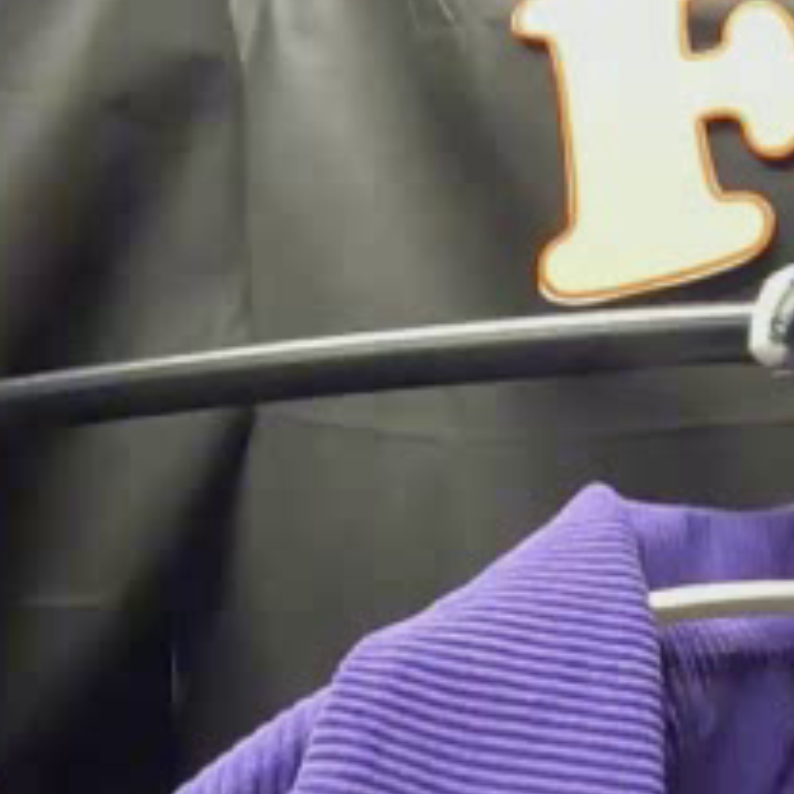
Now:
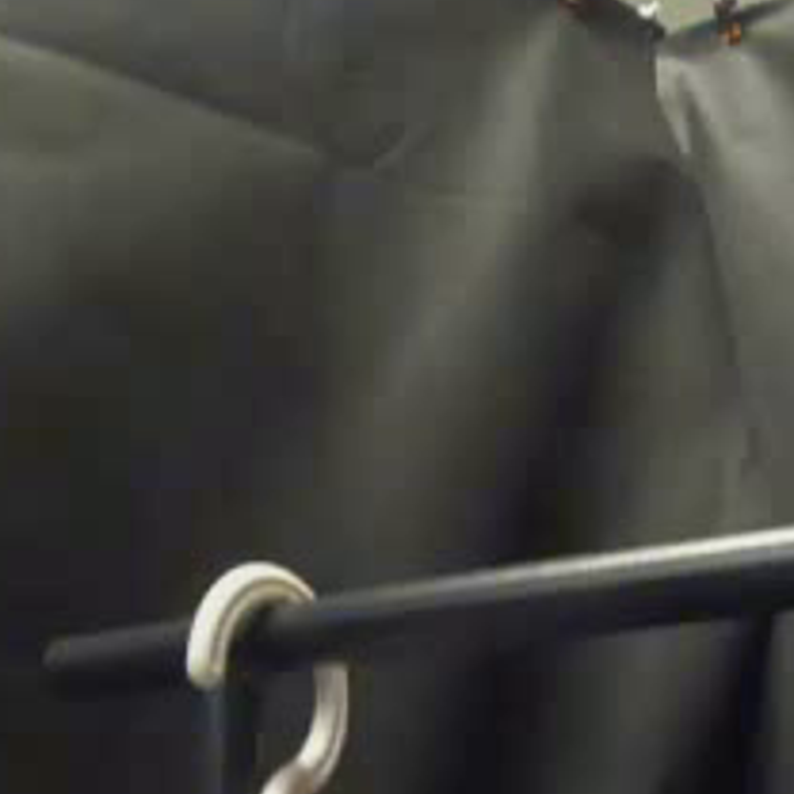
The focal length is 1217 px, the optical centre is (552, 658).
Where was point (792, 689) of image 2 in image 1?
[255, 519]
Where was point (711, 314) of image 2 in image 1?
[230, 191]
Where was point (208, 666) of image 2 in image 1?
out of view
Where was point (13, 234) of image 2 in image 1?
out of view
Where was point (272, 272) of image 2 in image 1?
out of view
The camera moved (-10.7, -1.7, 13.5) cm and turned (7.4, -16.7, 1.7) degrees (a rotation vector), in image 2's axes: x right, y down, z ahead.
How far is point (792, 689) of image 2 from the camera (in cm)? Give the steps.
Match in image 1: (255, 519)
Lens distortion: too large to triangulate
Depth by eye ~ 75.6 cm
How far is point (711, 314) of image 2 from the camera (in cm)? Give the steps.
Match in image 1: (230, 191)
Lens distortion: too large to triangulate
Depth by eye ~ 86.2 cm
